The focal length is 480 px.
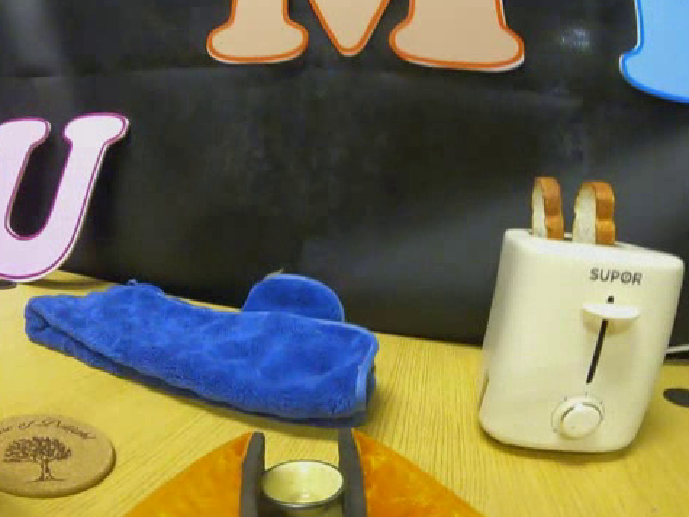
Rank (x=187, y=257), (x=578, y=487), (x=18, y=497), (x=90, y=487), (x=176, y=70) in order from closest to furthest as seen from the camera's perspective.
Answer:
1. (x=18, y=497)
2. (x=90, y=487)
3. (x=578, y=487)
4. (x=176, y=70)
5. (x=187, y=257)

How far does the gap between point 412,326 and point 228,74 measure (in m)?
0.437

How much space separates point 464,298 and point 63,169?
62.1 cm

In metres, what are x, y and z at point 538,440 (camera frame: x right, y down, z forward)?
(0.142, 0.148, 0.293)

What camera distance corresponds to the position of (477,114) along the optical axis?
0.501 metres

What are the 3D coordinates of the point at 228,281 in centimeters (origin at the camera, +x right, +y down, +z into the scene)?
(-15.9, 3.6, 62.9)

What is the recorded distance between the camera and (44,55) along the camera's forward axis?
58.8 cm

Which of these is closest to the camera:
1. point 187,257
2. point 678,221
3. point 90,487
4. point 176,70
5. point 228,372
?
point 90,487

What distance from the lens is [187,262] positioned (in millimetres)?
630

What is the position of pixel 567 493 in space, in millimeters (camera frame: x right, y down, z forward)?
(149, 173, 245)

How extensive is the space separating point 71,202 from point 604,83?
2.379 feet

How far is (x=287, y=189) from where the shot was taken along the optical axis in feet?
1.888

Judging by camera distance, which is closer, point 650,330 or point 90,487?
point 90,487

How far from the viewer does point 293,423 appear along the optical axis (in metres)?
0.329

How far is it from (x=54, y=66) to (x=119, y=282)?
420 millimetres

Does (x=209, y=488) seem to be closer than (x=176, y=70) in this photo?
Yes

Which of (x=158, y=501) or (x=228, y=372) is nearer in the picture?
(x=158, y=501)

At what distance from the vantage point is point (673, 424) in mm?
323

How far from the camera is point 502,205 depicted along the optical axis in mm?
527

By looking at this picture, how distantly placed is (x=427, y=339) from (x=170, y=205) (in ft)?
1.321

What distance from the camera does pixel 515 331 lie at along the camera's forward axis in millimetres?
307

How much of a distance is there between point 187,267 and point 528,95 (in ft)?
1.690

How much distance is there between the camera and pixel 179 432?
29.1 centimetres
